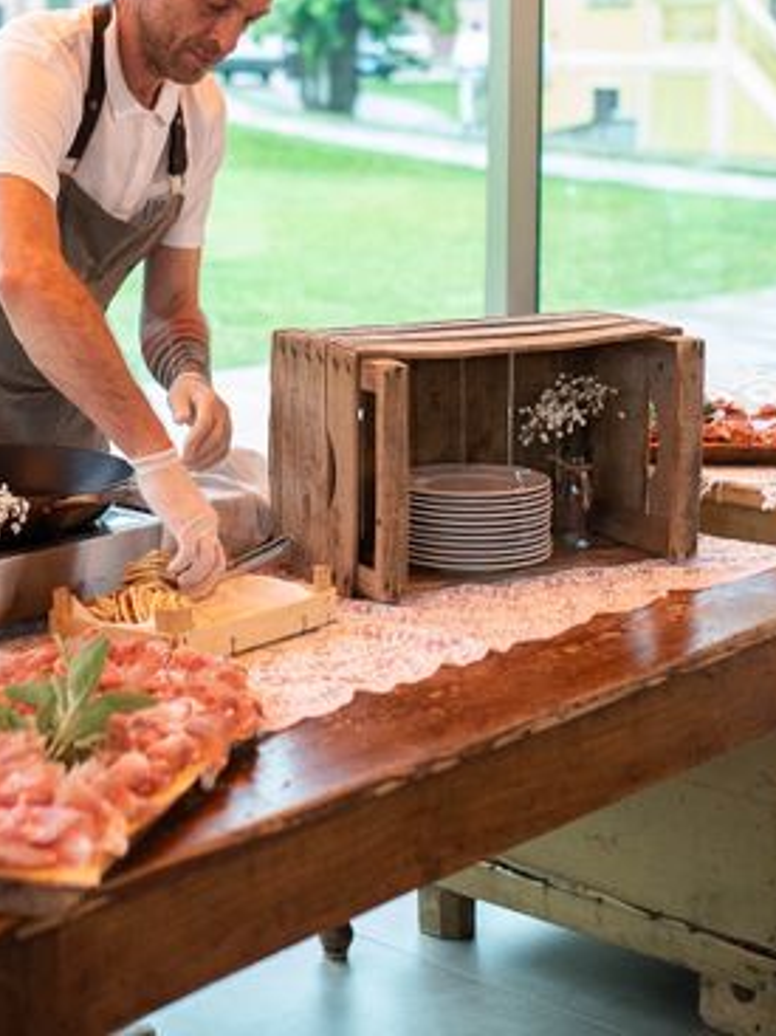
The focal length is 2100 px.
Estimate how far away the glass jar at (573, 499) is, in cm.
297.1
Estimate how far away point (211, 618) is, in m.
2.400
